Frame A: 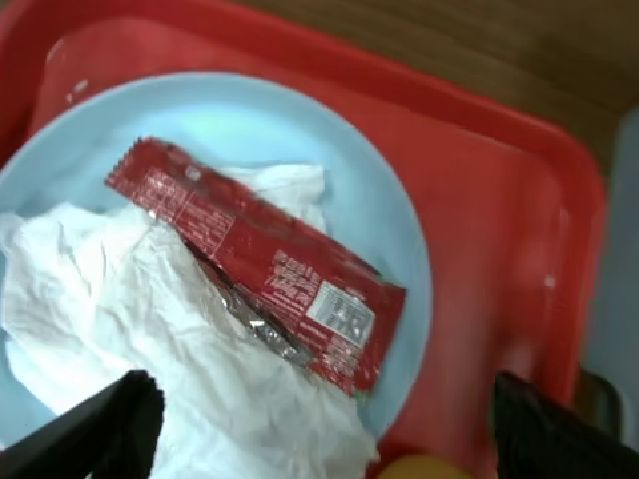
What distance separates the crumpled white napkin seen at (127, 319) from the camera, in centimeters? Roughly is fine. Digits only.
17
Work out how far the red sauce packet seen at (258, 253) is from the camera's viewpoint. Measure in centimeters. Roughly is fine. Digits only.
18
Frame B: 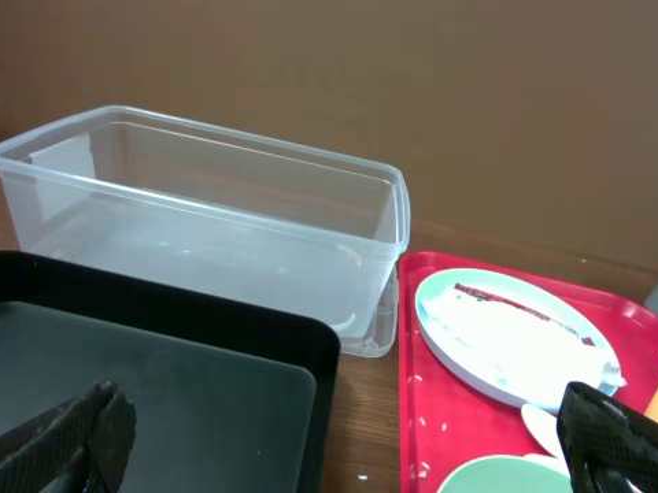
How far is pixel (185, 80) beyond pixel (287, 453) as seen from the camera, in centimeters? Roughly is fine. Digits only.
30
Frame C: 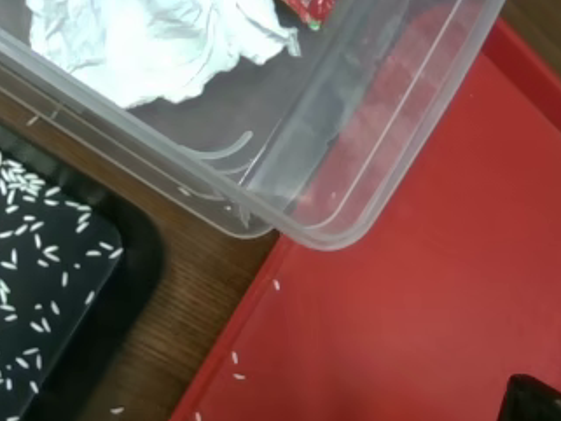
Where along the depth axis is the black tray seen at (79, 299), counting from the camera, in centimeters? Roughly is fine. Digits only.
25
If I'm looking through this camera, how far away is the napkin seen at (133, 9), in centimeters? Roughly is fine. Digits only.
24
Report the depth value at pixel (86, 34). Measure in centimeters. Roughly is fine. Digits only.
23
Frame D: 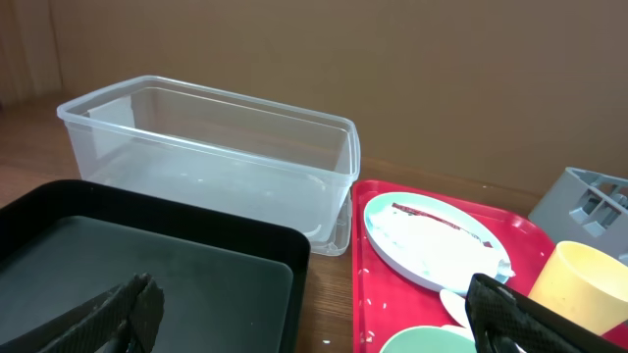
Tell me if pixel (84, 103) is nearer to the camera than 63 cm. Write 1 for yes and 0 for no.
1
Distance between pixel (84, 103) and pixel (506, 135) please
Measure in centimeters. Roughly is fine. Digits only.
66
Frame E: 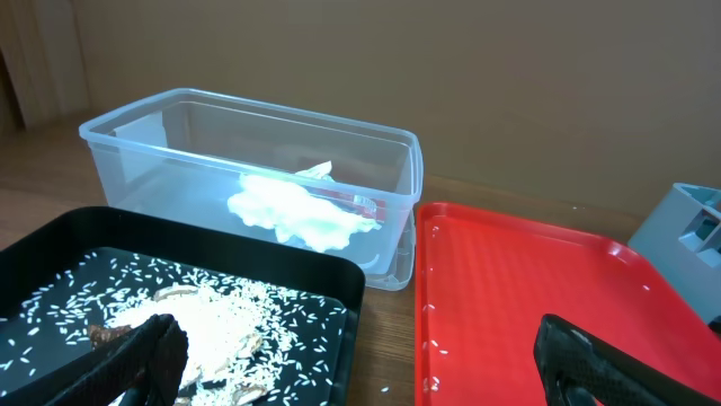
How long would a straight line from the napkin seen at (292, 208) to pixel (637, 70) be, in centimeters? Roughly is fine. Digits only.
53
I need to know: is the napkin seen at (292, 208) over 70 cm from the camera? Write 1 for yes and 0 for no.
0
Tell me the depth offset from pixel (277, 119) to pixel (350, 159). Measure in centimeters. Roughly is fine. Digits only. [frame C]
-6
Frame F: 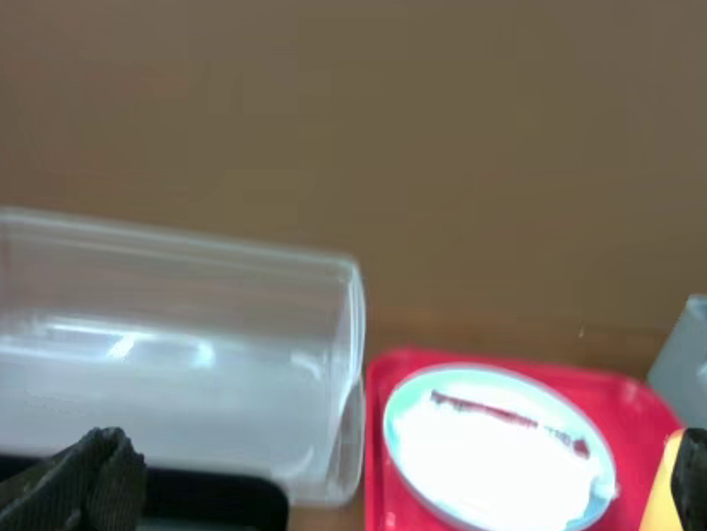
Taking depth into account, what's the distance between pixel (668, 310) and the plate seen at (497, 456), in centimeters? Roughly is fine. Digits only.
39
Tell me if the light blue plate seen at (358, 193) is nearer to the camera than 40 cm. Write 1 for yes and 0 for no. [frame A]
1
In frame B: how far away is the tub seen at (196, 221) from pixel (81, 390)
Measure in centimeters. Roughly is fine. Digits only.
13
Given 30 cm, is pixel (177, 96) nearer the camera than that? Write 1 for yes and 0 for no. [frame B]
0
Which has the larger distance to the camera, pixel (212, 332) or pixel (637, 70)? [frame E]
pixel (637, 70)
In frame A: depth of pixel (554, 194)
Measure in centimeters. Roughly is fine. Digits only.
25
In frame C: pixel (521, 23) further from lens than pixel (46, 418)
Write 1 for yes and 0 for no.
1
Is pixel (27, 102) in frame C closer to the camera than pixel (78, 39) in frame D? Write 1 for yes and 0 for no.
1
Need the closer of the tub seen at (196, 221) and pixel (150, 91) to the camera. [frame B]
tub seen at (196, 221)
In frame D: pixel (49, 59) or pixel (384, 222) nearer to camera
pixel (384, 222)
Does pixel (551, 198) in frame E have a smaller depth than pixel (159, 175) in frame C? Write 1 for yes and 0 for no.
0
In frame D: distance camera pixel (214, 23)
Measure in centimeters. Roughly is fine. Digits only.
54
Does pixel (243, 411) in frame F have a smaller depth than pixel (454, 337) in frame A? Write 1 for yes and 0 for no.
0
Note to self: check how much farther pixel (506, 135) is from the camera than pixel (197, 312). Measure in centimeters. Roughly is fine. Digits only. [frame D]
33
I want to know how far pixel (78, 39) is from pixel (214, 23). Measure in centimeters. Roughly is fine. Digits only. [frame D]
26
